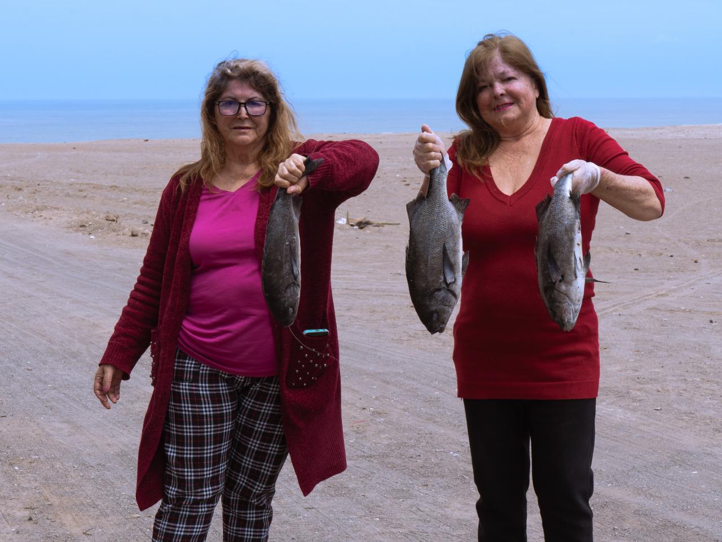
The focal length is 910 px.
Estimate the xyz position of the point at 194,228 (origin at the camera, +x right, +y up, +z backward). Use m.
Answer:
(-0.65, 0.16, -3.56)

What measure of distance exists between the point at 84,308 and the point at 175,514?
22.1 feet

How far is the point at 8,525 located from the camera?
490 centimetres

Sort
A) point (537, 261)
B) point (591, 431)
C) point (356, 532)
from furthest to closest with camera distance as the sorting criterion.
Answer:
point (356, 532), point (591, 431), point (537, 261)

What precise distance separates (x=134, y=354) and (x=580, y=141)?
6.62ft

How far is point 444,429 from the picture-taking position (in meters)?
6.40

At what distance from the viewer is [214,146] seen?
3.67 metres

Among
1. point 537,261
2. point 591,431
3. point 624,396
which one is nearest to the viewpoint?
point 537,261

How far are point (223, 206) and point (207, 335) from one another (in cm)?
50

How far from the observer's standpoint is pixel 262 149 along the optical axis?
3.68 m

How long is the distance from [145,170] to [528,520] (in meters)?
20.0

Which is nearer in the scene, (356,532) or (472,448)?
(472,448)

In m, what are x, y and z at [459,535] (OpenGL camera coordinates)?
(0.53, -1.41, -4.86)

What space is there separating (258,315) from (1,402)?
4.20 m

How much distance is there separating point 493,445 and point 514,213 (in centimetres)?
93

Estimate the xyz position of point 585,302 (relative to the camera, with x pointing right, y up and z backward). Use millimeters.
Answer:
(844, -120, -3434)

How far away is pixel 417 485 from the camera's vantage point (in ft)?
18.0

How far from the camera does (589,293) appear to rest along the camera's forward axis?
11.2 ft

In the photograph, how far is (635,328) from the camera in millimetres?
8953

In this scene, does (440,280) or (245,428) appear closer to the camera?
(440,280)

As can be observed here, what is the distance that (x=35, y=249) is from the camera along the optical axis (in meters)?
13.4

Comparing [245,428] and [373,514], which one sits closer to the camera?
[245,428]

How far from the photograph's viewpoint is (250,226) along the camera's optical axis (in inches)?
137
